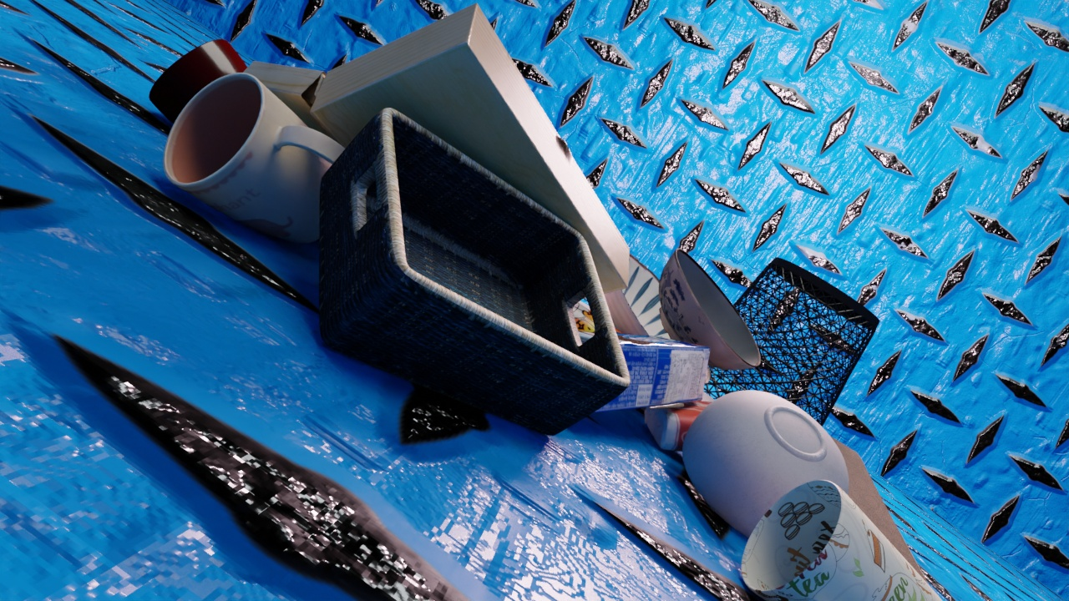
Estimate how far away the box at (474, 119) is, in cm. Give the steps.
Opposite edges: (445, 17), (615, 292)
Actual span ~ 25.6 cm
Span in the image = sqrt((615 - 445)**2 + (292 - 17)**2) = 323 px
Focal length ~ 770 px
Distance from the camera = focal length * actual span / span in the image = 770 * 25.6 / 323 = 61.0 cm
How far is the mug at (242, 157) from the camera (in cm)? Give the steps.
Opposite edges: (167, 138), (319, 225)
Actual span ~ 11.8 cm
Span in the image = sqrt((319 - 167)**2 + (225 - 138)**2) = 175 px
Distance from the camera = focal length * actual span / span in the image = 770 * 11.8 / 175 = 51.9 cm
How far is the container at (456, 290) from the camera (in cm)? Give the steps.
Opposite edges: (320, 187), (625, 389)
Actual span ~ 22.8 cm
Span in the image = sqrt((625 - 320)**2 + (389 - 187)**2) = 366 px
Distance from the camera = focal length * actual span / span in the image = 770 * 22.8 / 366 = 48.0 cm
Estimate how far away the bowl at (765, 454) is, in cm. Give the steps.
Opposite edges: (693, 485), (823, 428)
Actual span ~ 11.4 cm
Span in the image = sqrt((823 - 693)**2 + (485 - 428)**2) = 142 px
Distance from the camera = focal length * actual span / span in the image = 770 * 11.4 / 142 = 61.8 cm
